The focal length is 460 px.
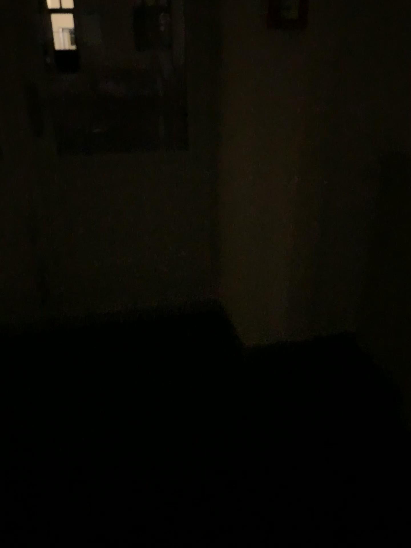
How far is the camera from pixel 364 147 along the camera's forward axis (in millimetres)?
1942

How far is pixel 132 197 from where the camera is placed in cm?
231

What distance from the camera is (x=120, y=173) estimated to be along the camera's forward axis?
2240 millimetres

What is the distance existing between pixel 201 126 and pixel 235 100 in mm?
418

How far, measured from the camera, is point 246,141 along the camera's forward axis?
192 cm

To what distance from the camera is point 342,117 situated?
1.87 meters

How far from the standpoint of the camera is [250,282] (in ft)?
7.12

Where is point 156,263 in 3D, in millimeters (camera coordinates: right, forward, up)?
(-261, 2496, 25)

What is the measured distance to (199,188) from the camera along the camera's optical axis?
2.38 meters

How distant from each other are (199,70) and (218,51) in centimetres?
13

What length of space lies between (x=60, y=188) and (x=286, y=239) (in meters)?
1.09

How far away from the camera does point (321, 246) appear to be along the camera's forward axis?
2.12 metres

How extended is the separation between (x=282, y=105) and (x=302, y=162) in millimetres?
236

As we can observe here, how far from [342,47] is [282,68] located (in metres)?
0.24

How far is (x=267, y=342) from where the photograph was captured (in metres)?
2.29

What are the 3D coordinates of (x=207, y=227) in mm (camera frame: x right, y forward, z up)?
(16, 2480, 220)

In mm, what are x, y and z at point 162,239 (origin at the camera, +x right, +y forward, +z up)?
(-221, 2443, 149)
